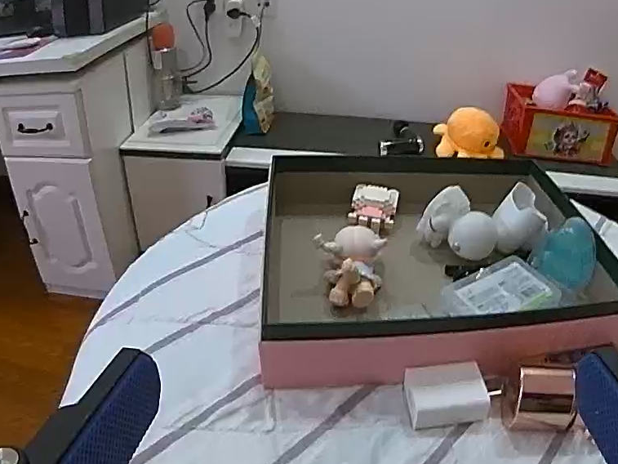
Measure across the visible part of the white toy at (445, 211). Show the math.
Physical size ≈ 6.0 cm
Endpoints: (421, 240), (463, 190)
Size in the image = √((463 - 421)² + (240 - 190)²) = 65 px
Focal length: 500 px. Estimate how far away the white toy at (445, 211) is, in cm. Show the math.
Depth = focal length · physical size / size in the image = 500 · 6.0 / 65 = 46.2 cm
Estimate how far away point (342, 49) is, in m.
1.49
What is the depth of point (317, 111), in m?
1.59
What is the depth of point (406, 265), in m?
0.44
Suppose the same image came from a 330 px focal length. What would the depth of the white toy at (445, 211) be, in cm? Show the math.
Depth = focal length · physical size / size in the image = 330 · 6.0 / 65 = 30.5 cm
